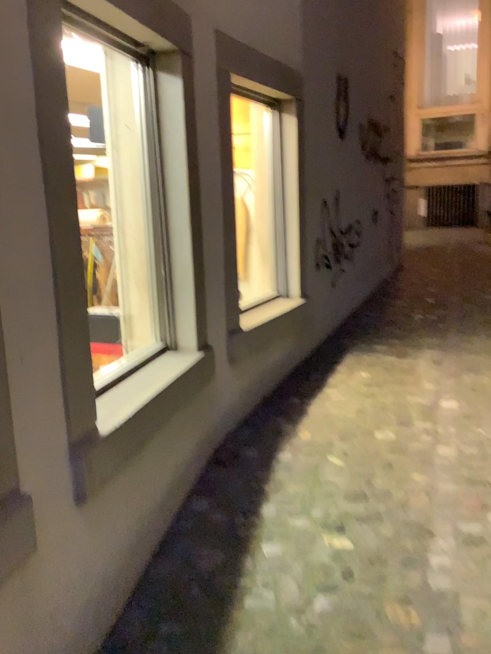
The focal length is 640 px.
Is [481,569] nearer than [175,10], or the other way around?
[481,569]

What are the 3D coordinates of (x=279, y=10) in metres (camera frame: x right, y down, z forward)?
(0.19, -1.76, 3.59)

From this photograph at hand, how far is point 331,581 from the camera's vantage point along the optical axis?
2.00 m

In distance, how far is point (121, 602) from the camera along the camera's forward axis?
6.42 feet

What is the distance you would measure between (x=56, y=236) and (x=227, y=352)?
1522 mm

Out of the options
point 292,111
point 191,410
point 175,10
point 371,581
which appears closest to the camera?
point 371,581

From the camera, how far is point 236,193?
123 inches

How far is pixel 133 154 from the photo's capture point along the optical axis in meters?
2.61

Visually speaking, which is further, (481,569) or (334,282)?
(334,282)

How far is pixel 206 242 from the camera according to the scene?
2772 millimetres

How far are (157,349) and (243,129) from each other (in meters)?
1.33

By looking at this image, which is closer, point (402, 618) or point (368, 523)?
point (402, 618)

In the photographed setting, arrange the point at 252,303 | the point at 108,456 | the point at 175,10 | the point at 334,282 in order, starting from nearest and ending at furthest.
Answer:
the point at 108,456
the point at 175,10
the point at 252,303
the point at 334,282

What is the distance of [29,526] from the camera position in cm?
143

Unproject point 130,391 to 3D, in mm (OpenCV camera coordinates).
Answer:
(-381, 215, 2129)

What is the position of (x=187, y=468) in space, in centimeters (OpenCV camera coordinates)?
(-23, 56, 257)

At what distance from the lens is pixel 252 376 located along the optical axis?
3.26 m

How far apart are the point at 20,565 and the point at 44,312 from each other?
0.56 metres

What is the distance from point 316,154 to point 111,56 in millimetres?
1817

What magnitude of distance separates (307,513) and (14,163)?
5.23 feet

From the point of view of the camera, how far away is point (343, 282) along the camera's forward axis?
4.73 meters

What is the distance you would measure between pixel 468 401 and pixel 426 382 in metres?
0.30

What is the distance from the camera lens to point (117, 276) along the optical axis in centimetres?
269
